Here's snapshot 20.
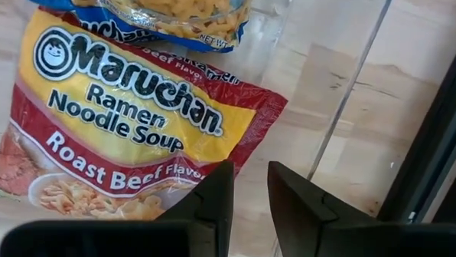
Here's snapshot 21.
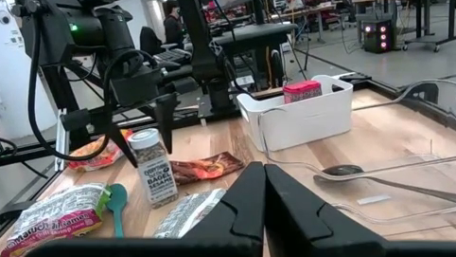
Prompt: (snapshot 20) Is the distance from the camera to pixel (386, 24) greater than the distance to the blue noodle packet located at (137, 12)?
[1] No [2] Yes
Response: 2

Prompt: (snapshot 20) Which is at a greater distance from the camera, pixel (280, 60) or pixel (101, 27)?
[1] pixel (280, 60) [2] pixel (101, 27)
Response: 1

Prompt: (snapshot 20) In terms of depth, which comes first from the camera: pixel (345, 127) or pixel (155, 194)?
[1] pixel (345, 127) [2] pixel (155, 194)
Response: 2

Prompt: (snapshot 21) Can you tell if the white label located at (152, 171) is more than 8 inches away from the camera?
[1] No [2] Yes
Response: 2

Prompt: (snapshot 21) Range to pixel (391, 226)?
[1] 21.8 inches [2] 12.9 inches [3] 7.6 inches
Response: 2

